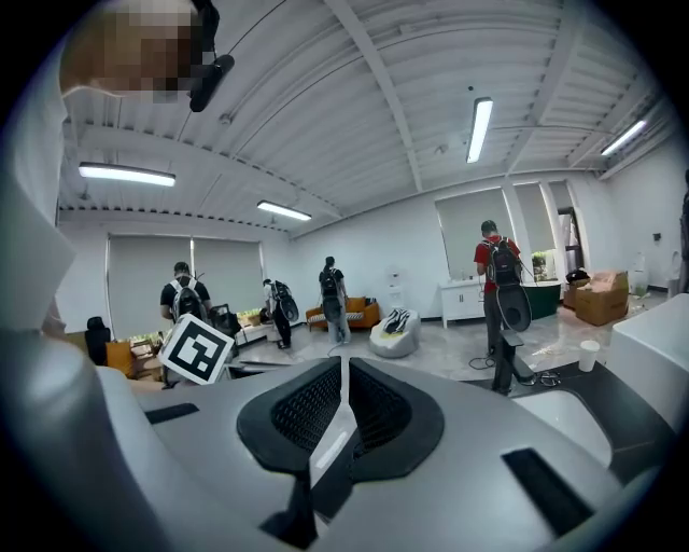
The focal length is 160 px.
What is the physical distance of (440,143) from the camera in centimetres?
173.3

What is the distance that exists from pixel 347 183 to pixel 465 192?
2376 millimetres

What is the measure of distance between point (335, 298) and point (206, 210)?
2.926m

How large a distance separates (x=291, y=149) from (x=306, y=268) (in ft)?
10.168

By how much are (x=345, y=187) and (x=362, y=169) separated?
53.2 cm

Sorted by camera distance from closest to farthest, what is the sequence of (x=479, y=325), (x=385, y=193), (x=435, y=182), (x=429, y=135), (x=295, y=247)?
(x=429, y=135) < (x=479, y=325) < (x=435, y=182) < (x=385, y=193) < (x=295, y=247)

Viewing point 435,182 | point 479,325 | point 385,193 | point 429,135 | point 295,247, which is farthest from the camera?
point 295,247

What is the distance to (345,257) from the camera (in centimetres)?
386.4

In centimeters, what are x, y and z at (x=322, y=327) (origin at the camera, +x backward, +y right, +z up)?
(-359.5, -55.4, -114.4)

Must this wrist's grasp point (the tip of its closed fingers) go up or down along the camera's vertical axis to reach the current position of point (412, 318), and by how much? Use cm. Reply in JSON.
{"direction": "down", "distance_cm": 54.8}

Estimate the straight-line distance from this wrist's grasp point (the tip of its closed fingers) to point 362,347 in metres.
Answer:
2.659

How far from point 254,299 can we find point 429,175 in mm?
4624

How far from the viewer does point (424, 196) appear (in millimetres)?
2983

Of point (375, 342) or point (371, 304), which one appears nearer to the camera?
point (375, 342)

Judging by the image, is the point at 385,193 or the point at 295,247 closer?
the point at 385,193

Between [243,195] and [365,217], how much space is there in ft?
8.253

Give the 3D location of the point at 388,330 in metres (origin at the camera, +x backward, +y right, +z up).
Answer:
(-2.442, 0.649, -0.838)

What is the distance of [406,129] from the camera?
138.3 centimetres

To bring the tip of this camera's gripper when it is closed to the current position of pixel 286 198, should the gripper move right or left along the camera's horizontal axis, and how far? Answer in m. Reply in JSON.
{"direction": "left", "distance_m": 1.073}

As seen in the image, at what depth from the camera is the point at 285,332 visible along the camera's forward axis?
2937mm

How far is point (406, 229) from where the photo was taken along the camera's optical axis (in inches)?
126.12

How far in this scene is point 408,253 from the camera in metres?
3.214

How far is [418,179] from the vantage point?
96.69 inches

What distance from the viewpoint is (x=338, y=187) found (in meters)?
2.731

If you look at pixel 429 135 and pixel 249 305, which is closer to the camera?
pixel 429 135

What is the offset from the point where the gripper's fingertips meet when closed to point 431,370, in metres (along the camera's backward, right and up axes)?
(-1.462, 0.960, -0.999)

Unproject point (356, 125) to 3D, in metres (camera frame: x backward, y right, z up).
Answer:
(-1.437, 0.114, 1.706)
